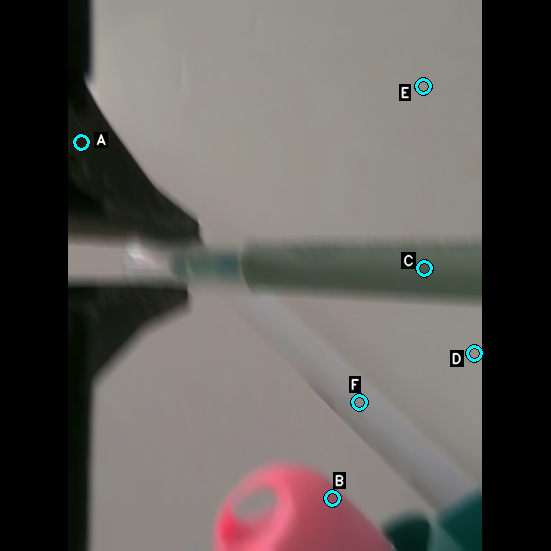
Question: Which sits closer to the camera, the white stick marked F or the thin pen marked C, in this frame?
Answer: The thin pen.

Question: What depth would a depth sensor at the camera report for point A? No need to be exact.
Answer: 0.07m.

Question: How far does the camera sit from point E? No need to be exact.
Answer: 0.26m.

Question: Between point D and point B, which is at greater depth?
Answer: Point D.

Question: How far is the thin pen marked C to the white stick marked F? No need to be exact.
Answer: 0.36m.

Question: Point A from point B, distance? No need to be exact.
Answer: 0.12m.

